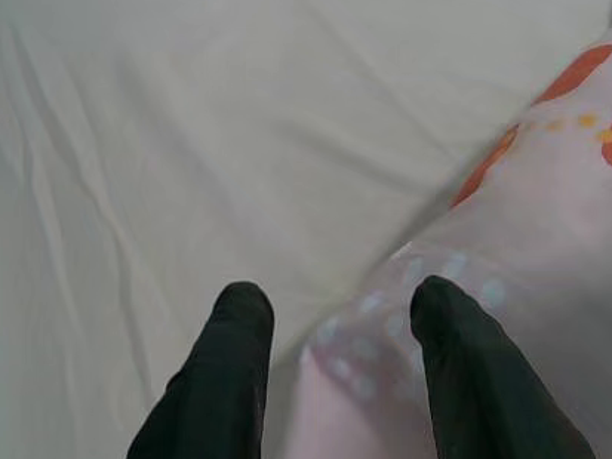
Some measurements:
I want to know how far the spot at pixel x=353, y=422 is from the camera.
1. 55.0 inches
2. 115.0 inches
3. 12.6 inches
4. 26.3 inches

3. 12.6 inches

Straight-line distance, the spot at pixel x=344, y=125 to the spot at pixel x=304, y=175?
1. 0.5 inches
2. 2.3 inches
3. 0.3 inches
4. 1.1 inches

2. 2.3 inches

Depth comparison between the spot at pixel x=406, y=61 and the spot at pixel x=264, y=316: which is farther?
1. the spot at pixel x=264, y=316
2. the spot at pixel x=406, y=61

2. the spot at pixel x=406, y=61

